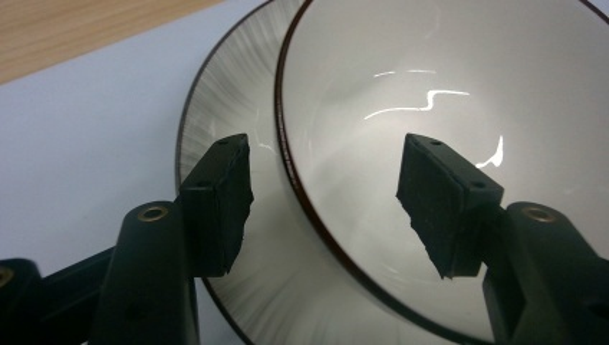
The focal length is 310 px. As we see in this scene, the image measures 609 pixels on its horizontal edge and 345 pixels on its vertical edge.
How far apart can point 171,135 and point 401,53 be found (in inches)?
4.57

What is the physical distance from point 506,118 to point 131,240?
168mm

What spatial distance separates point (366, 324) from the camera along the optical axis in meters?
0.119

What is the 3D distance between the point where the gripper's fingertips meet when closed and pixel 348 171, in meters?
0.039

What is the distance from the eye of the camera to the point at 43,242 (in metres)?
0.121

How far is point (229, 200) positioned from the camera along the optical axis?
7.9cm

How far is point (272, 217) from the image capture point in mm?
128

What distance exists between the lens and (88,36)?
176 millimetres

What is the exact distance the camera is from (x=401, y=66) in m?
0.157

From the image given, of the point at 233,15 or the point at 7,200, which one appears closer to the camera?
the point at 7,200

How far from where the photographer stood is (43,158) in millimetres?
131

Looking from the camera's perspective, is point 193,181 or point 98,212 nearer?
point 193,181

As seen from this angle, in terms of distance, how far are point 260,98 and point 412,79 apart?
7.9cm

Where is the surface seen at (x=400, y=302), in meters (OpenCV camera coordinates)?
(0.019, 0.026, 0.063)

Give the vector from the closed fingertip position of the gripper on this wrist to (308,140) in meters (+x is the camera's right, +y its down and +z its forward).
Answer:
(-0.003, -0.010, 0.036)

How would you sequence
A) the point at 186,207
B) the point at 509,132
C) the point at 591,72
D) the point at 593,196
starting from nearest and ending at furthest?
the point at 186,207, the point at 591,72, the point at 593,196, the point at 509,132

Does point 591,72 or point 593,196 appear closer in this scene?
point 591,72

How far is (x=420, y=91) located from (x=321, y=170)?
0.068 meters

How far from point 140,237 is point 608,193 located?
0.574 feet

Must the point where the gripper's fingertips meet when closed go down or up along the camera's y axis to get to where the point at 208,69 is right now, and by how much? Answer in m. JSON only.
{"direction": "up", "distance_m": 0.036}

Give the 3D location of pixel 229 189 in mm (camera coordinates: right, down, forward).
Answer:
(-19, 4, 79)

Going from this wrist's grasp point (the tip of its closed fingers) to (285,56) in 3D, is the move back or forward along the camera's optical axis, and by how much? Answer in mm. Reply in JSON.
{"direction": "back", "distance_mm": 25}

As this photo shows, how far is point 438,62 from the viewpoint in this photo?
156 millimetres

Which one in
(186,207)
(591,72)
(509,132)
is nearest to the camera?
(186,207)

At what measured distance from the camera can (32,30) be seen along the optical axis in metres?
0.172

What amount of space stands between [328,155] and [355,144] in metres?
0.015

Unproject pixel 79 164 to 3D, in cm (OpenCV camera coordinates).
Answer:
(-9.6, -0.4, 13.3)
